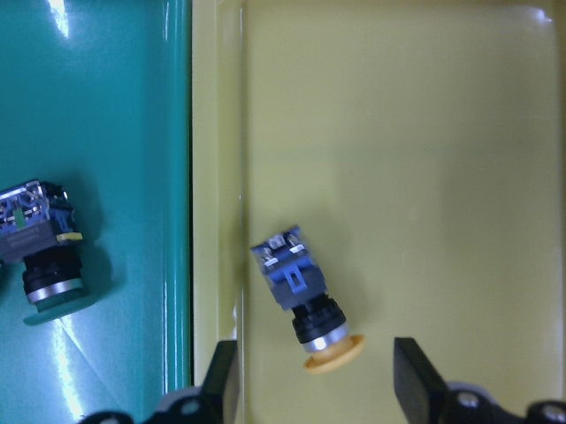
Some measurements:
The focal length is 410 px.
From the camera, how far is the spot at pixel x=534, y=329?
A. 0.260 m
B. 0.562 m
A
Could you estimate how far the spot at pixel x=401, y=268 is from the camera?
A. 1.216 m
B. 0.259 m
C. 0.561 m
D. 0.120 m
B
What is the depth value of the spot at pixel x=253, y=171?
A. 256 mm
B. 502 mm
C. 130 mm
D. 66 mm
A
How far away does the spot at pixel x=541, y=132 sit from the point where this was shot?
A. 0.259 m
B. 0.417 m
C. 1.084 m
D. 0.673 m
A
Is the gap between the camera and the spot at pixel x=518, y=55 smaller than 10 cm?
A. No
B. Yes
A
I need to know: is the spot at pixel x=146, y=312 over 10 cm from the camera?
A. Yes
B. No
A
